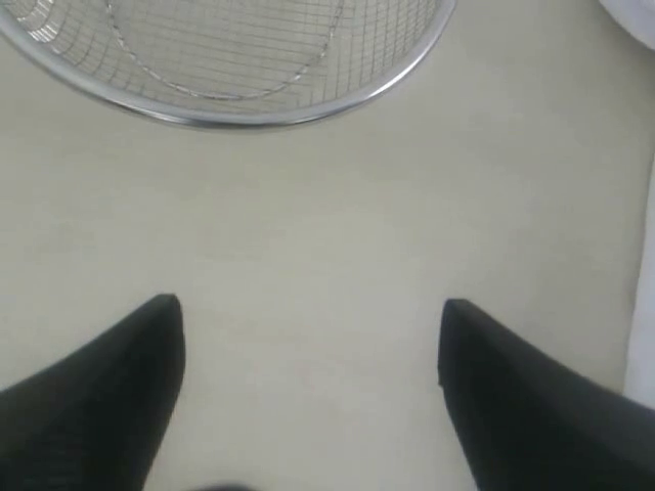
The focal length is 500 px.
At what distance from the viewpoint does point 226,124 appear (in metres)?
0.159

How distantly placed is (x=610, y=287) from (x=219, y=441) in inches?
7.33

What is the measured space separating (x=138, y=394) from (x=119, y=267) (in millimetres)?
127

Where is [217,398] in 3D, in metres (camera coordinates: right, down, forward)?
(-0.042, 0.068, 0.196)

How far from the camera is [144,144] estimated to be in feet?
0.746

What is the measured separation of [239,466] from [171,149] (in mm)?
135

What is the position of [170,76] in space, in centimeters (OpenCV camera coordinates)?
(-7.1, -6.7, 23.2)

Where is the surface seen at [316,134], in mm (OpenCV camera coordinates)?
(-4, -43, 244)

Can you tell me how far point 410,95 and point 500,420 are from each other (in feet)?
0.654

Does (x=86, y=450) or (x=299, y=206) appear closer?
(x=86, y=450)

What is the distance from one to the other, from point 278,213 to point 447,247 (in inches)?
3.14

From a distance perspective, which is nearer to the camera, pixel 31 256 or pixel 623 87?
pixel 31 256

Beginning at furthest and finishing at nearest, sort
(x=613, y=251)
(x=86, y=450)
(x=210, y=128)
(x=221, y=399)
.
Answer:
1. (x=613, y=251)
2. (x=221, y=399)
3. (x=210, y=128)
4. (x=86, y=450)

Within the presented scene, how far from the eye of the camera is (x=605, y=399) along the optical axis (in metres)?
0.074

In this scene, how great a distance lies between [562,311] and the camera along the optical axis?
232 mm

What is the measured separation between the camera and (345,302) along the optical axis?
0.217m

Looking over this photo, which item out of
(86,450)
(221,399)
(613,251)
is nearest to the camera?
(86,450)

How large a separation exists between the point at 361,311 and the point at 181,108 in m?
0.112

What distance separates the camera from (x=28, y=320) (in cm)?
19.4

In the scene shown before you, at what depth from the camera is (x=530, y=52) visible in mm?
282

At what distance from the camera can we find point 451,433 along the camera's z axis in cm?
20.6

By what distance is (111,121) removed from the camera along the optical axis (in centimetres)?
22.8

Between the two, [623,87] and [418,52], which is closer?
[418,52]
